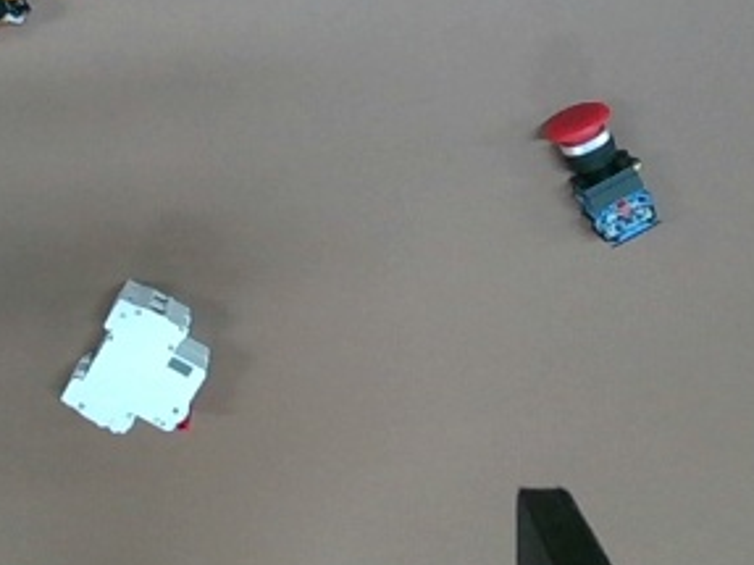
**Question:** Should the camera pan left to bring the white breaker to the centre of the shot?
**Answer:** yes

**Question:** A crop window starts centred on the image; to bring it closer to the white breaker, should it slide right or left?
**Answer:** left

